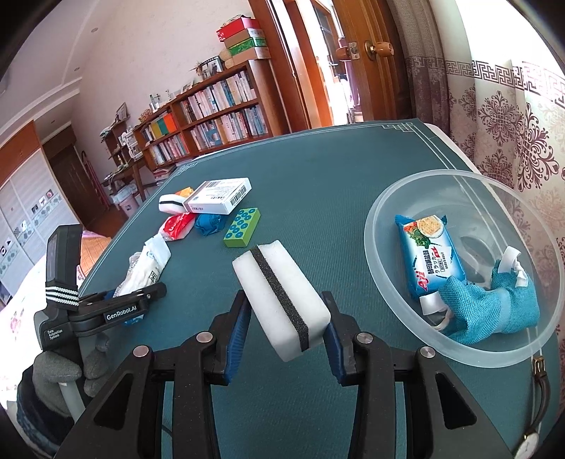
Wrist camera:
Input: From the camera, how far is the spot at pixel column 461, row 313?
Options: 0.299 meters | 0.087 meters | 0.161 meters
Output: 0.087 meters
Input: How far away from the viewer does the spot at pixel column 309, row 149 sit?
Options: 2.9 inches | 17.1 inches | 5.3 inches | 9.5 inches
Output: 17.1 inches
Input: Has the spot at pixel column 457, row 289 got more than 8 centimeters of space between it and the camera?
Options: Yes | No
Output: Yes
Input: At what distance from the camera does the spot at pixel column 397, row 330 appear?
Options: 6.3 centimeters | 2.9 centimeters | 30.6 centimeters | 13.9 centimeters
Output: 13.9 centimeters
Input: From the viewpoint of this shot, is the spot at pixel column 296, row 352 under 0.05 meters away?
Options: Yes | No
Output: No
